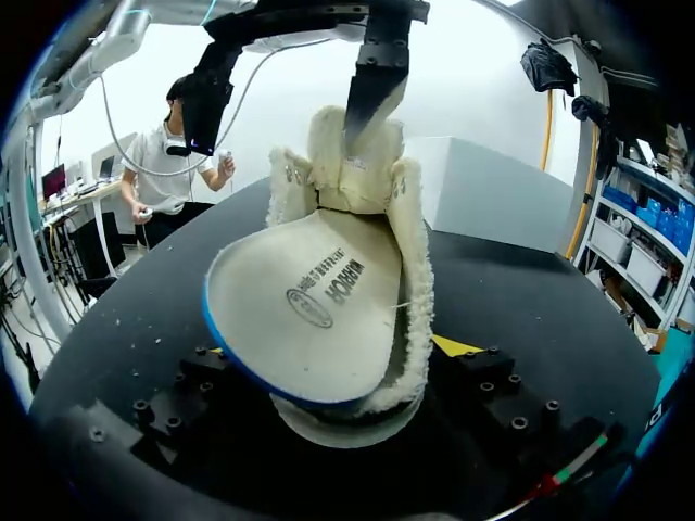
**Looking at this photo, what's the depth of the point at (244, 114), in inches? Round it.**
Roughly 46 inches from the viewpoint.

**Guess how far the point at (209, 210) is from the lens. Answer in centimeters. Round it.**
The point at (209, 210) sits about 33 centimeters away.

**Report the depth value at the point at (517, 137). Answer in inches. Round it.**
The camera is 45 inches from the point at (517, 137).

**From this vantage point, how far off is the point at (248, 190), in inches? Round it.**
Approximately 18 inches.

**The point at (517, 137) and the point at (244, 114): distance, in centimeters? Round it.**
I get 189 centimeters.

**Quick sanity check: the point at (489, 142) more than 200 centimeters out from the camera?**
No.

